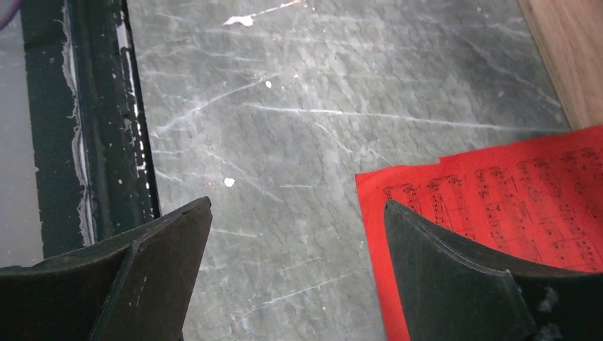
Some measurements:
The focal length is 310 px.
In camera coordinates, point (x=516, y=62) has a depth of 29.7 cm.
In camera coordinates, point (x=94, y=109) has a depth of 32.5 cm.
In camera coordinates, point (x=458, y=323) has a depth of 7.6 cm.
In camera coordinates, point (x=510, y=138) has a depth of 28.4 cm.
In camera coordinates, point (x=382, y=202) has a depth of 28.0 cm.
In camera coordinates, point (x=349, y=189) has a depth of 28.8 cm.
